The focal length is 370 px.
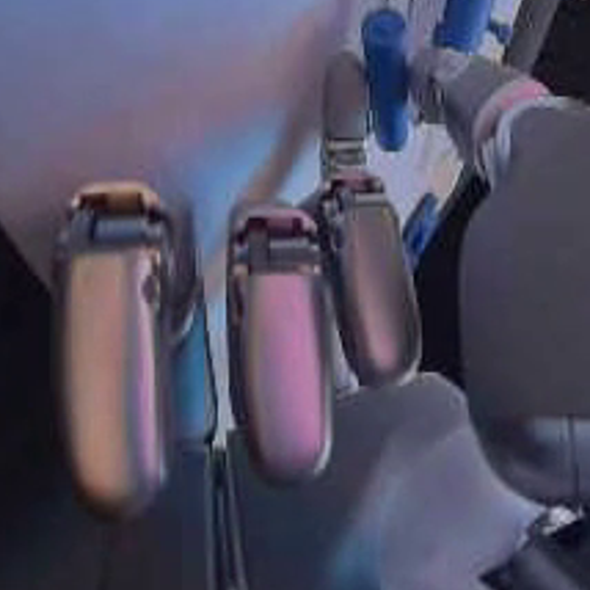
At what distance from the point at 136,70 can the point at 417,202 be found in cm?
28.7

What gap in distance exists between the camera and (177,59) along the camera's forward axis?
7.9 cm

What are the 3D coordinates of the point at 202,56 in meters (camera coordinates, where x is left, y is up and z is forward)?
(0.025, 0.044, 0.083)

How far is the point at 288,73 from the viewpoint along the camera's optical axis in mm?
108

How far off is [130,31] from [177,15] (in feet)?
0.037

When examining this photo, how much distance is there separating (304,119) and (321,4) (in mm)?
36

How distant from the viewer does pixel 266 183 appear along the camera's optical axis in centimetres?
13.3

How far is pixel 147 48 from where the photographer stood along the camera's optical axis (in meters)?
0.072

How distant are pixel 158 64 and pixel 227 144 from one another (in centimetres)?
3.4

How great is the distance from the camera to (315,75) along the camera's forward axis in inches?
4.62

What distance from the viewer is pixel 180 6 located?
7.1cm

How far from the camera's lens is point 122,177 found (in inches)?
3.44

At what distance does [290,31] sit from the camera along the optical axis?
9.7 centimetres

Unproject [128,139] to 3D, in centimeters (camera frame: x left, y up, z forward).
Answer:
(4.1, 2.6, 8.2)

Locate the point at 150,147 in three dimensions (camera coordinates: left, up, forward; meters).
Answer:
(0.037, 0.027, 0.089)

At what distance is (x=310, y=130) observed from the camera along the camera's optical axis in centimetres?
13.4
